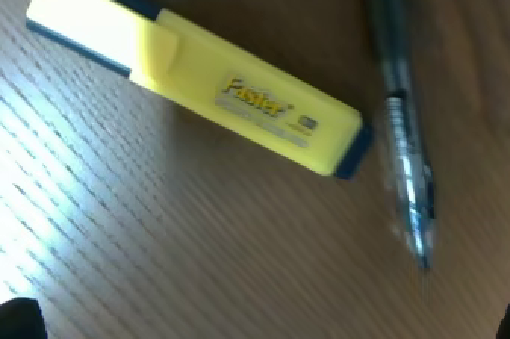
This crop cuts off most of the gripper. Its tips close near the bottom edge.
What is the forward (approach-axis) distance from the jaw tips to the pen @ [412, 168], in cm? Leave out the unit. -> 9.2
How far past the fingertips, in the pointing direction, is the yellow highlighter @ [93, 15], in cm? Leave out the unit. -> 7.5
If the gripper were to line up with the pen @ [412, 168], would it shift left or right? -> right
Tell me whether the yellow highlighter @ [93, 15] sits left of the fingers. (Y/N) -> Y.
